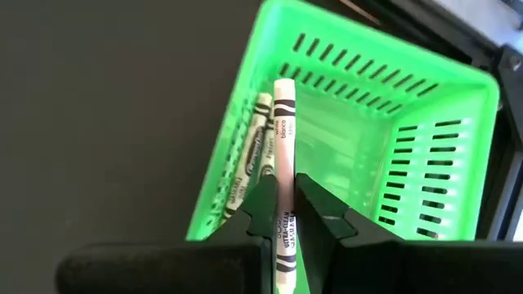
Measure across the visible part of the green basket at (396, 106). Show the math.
Real size ≈ 11.7 cm
Opposite edges: (225, 114), (480, 194)
Size in the image = √((480 − 225)² + (194 − 114)²) = 267 px
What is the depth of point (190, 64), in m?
0.15
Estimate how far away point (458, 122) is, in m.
0.13
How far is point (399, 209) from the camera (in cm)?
14.7
